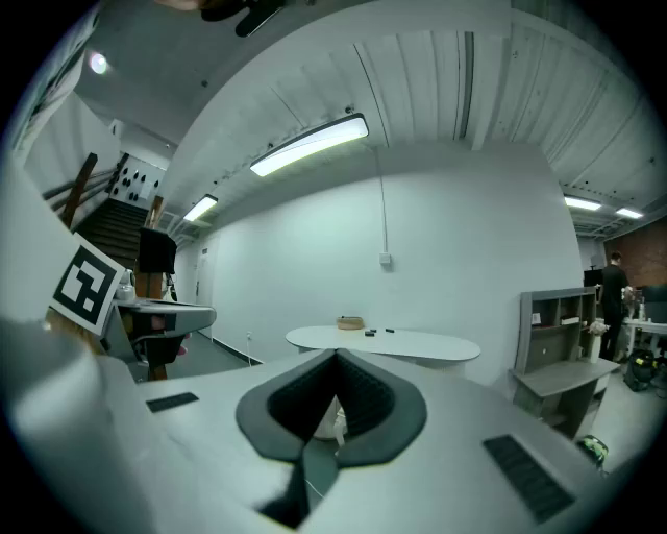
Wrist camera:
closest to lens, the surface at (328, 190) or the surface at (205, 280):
the surface at (328, 190)
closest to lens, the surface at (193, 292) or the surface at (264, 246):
the surface at (264, 246)
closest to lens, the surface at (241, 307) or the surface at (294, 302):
the surface at (294, 302)
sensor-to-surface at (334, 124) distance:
95 cm
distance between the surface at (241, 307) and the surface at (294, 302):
98 cm
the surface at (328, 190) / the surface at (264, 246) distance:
109 cm
